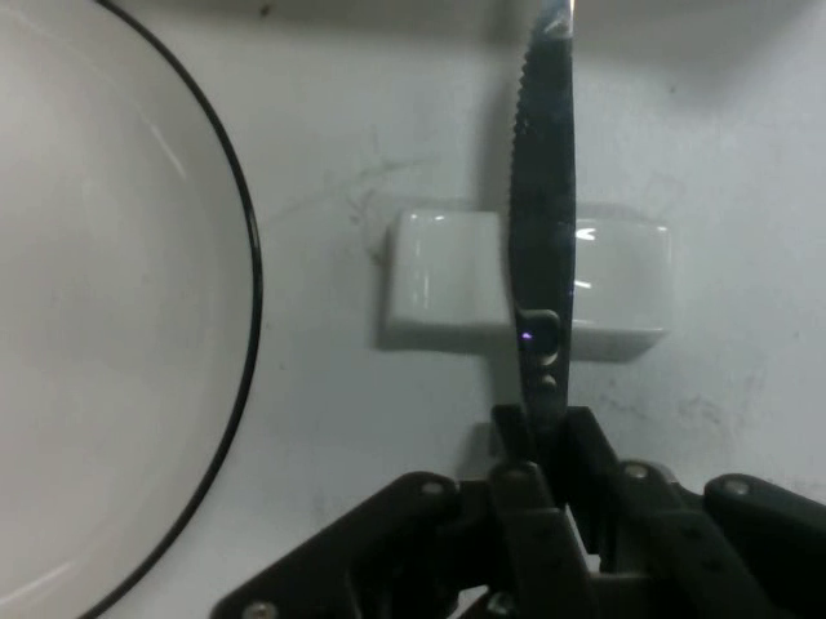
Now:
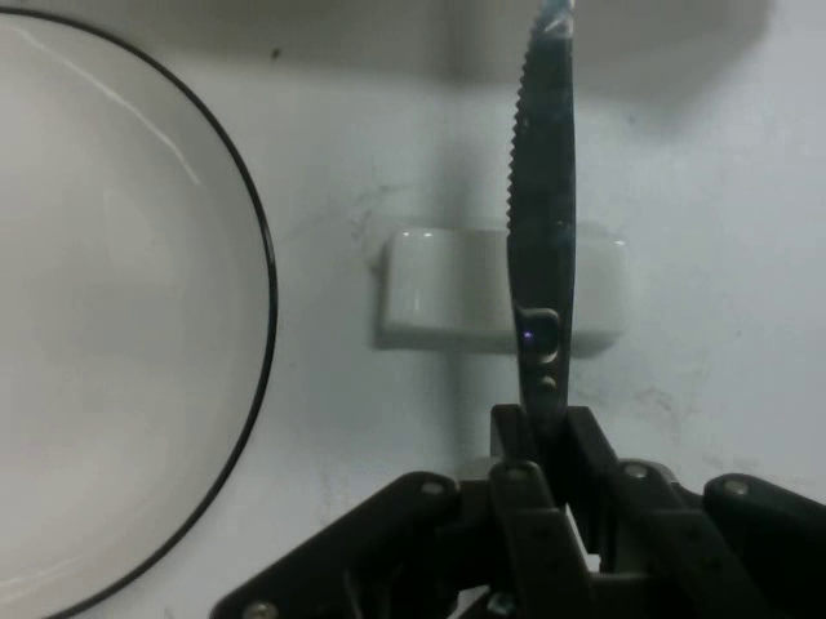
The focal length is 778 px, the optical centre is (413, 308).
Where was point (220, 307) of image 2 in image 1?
[197, 300]
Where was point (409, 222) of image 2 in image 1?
[417, 203]
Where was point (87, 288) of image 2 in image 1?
[44, 277]
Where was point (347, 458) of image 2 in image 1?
[343, 476]
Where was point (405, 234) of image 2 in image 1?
[413, 216]
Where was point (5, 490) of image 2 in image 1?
out of view
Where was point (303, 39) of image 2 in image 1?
out of view
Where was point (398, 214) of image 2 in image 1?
[404, 195]
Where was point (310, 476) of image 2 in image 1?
[300, 497]
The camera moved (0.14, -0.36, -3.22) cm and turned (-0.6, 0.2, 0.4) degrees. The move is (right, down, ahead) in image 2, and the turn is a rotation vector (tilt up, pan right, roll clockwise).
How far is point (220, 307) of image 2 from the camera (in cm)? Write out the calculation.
In image 1: (197, 300)
Lens distortion: small
Without the rotation = (197, 300) rotated by (0.6, -0.2, -0.4) degrees = (194, 293)
Shift in x = 194 - 220 = -26 px
Pixels from centre = 194 - 413 = -219 px
Depth = (focal length × move right - pixels from centre × move ahead) / shift = (778 × 0.14 - (-219) × (-3.22)) / (-26) = (108.92 - 705.18) / (-26) = -596.26 / (-26) = 22.9 cm
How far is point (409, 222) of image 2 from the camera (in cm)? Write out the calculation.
In image 1: (417, 203)
Lens distortion: small
Without the rotation = (417, 203) rotated by (0.6, -0.2, -0.4) degrees = (414, 195)
Shift in y = 195 - 222 = -27 px
Pixels from centre = 195 - 308 = -113 px
Depth = (focal length × move down - pixels from centre × move ahead) / shift = (778 × (-0.36) - (-113) × (-3.22)) / (-27) = (-280.08 - 363.86) / (-27) = -643.94 / (-27) = 23.8 cm
